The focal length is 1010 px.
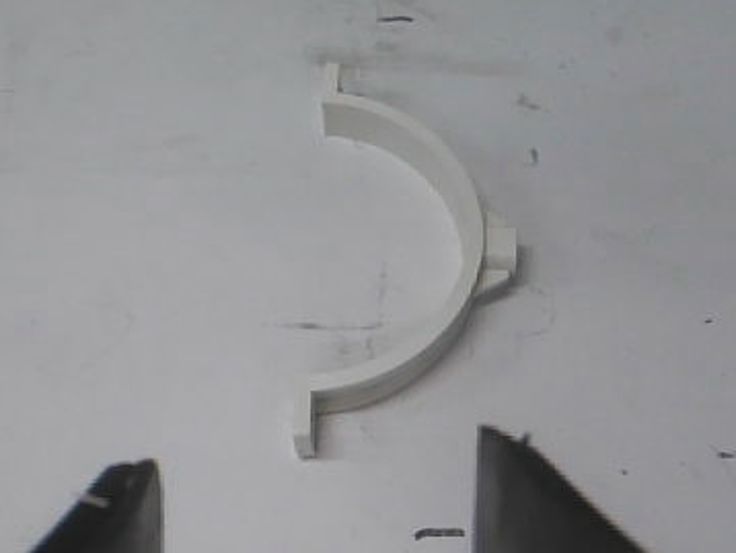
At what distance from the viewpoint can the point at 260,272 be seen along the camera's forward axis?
367mm

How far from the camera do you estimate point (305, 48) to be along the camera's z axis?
41.8cm

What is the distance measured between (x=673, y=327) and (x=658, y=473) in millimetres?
53

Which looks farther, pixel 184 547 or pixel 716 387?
pixel 716 387

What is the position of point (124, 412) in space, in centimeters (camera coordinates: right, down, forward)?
(-8.3, 4.6, 34.0)

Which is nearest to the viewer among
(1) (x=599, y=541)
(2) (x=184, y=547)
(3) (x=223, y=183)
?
(1) (x=599, y=541)

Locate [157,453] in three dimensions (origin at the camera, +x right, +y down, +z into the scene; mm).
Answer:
(-70, 59, 334)

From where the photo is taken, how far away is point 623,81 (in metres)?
0.407

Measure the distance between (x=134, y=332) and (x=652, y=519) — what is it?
18.2cm

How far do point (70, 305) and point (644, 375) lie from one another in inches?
7.90

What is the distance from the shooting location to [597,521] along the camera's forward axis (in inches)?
3.79

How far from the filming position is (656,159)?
38.9cm

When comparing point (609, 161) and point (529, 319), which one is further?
point (609, 161)

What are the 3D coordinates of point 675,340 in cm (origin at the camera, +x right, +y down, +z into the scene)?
(10.4, 2.1, 35.2)

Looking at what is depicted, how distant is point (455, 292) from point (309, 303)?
2.07 inches

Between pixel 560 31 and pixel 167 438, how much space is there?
229mm

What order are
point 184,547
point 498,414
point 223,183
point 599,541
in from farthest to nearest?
point 223,183 > point 498,414 > point 184,547 > point 599,541

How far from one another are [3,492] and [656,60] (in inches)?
11.57

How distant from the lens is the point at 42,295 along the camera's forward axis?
36.2 centimetres

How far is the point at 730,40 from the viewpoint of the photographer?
0.416 m

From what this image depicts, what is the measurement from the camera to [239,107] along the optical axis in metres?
0.404

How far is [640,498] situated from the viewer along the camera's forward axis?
32.5cm

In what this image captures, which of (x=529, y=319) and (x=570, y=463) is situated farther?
(x=529, y=319)
